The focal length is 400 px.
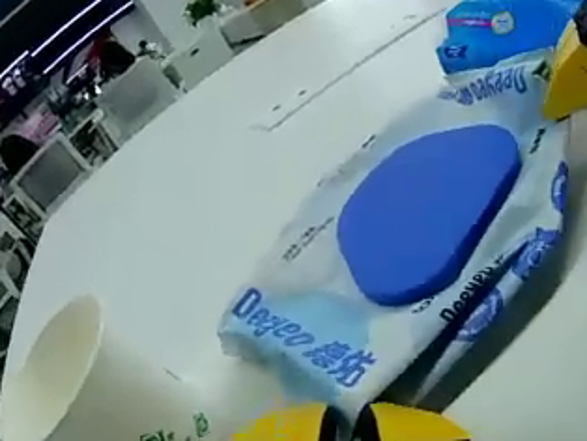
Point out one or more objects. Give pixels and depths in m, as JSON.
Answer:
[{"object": "tissue pack", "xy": [515, 8], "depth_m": 0.215}]

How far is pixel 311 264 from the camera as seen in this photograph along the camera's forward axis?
0.19m

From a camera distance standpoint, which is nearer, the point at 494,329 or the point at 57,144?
the point at 494,329

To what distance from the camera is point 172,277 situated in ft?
0.98

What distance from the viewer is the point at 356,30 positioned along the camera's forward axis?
0.55m

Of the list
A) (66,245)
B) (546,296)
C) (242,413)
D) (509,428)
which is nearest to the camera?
(509,428)

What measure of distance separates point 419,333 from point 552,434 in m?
0.06

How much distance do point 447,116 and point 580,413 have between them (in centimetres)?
17.0

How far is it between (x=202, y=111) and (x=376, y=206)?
1.820 feet

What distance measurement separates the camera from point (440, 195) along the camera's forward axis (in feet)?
0.55

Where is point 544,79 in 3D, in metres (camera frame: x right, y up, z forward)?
(0.120, 0.071, 0.156)

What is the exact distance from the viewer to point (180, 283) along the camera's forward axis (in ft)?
0.94

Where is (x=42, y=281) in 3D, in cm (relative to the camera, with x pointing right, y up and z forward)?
(-41.7, -9.7, 54.8)

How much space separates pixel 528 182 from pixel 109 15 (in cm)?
635.9

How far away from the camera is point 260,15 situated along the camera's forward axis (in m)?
3.15

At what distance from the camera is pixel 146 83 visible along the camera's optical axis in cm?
258.0

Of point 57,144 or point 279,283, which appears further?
point 57,144

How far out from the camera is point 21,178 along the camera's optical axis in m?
2.16
